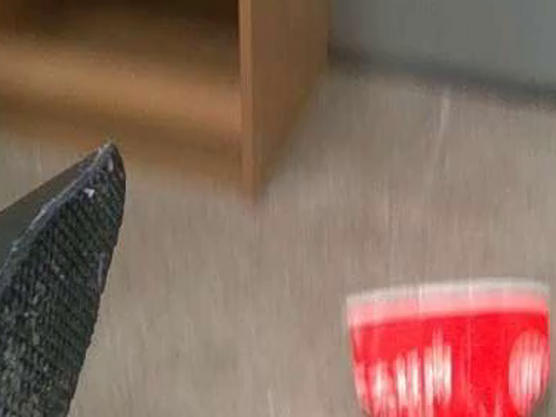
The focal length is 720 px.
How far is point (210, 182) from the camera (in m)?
0.77
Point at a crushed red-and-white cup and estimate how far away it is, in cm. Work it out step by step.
Position in the image: (450, 367)
Endpoints: (355, 392), (547, 380)
Size in pixels = √((547 - 355)² + (392 - 380)²) = 192 px
Physical size ≈ 14.6 cm
Distance from the camera = focal length · physical size / size in pixels = 720 · 14.6 / 192 = 54.8 cm
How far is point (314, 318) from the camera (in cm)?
63.8
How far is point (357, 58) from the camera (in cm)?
97.8
